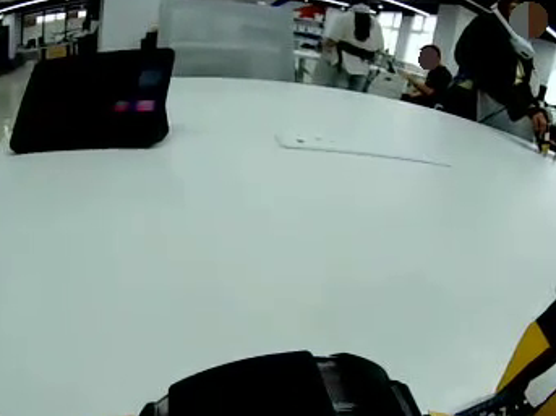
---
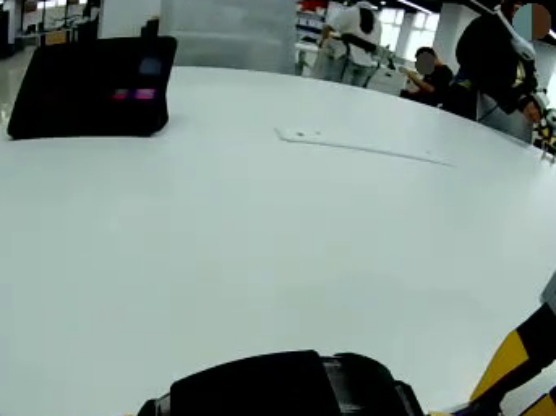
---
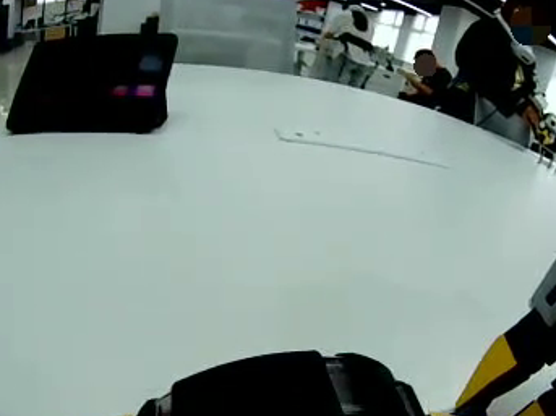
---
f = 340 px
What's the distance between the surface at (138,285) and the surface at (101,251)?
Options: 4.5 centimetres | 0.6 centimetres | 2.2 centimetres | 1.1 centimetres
4.5 centimetres
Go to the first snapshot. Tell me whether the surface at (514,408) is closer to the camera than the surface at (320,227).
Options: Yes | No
Yes
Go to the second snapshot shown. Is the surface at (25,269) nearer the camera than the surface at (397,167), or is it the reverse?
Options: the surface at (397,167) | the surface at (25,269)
the surface at (25,269)
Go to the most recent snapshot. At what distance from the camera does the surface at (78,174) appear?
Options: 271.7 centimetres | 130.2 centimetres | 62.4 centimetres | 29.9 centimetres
29.9 centimetres
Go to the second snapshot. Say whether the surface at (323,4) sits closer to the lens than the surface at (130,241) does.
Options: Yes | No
No
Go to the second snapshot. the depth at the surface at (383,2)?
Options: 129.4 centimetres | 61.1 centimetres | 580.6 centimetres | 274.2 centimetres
580.6 centimetres
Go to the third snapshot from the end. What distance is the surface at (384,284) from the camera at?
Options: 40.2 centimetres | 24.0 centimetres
24.0 centimetres
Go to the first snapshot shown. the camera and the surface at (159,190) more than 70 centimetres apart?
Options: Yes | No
No
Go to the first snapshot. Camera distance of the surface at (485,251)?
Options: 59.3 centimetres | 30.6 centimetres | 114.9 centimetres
30.6 centimetres
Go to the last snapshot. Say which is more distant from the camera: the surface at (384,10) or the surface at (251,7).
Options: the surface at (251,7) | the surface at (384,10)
the surface at (384,10)
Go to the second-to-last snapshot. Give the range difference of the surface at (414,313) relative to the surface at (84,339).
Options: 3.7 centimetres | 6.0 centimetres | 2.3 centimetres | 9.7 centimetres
6.0 centimetres
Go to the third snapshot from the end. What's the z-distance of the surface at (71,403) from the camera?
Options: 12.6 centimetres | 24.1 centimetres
12.6 centimetres
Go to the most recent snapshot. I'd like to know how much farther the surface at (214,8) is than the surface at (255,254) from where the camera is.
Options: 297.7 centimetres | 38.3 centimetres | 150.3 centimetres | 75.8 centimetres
75.8 centimetres
